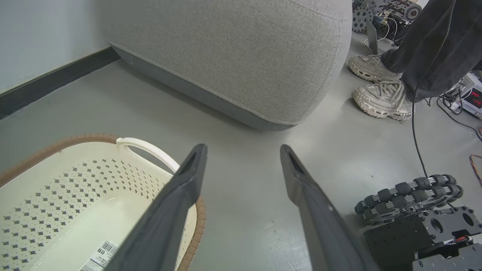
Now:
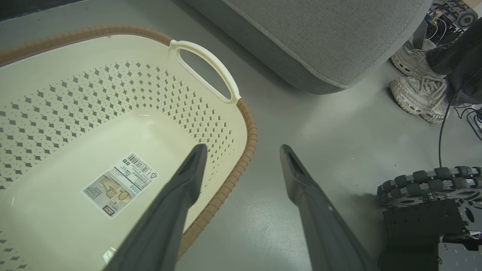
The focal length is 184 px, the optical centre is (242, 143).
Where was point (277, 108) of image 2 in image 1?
[244, 152]
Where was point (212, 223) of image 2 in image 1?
out of view
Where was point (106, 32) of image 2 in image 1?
[57, 149]
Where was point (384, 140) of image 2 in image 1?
[356, 154]
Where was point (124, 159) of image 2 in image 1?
[99, 249]
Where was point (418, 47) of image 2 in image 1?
[374, 49]
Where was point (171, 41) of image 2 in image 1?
[117, 140]
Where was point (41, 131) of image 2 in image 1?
[18, 244]
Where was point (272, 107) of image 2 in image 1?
[238, 152]
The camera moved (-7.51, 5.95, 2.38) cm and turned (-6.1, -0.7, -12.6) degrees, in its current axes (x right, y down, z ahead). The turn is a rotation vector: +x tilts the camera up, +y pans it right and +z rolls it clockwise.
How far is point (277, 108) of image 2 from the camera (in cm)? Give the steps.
Match in image 1: (244, 152)
Lens distortion: small
Without the rotation = (244, 152) rotated by (6.1, 0.7, 12.6) degrees = (246, 133)
Shift in x = 246 - 277 = -31 px
Pixels from centre = 246 - 242 = 4 px
Depth = (focal length × move right - pixels from centre × move ahead) / shift = (184 × (-7.51) - 4 × 2.38) / (-31) = (-1381.84 - 9.52) / (-31) = -1391.36 / (-31) = 44.9 cm
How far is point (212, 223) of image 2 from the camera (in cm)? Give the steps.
Match in image 1: out of view, so can't triangulate
Depth ≈ 28.5 cm
